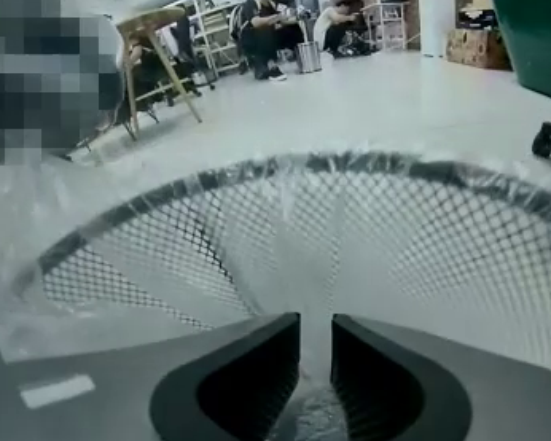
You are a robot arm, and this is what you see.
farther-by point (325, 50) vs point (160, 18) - 5.9 feet
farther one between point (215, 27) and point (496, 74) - Point (215, 27)
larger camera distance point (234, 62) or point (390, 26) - Point (234, 62)
